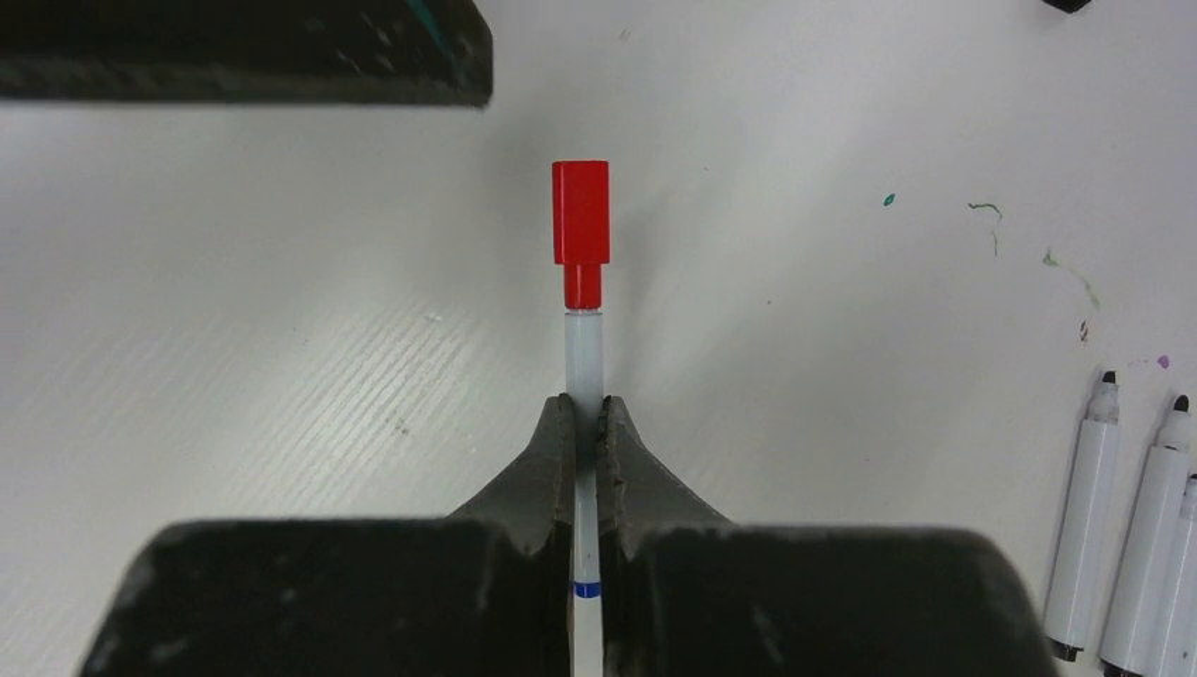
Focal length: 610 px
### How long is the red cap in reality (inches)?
1.3 in.

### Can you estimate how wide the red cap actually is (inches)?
0.5 in.

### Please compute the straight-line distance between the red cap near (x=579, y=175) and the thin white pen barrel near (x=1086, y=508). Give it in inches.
7.1 in.

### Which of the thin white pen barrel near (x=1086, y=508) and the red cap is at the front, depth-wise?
The red cap.

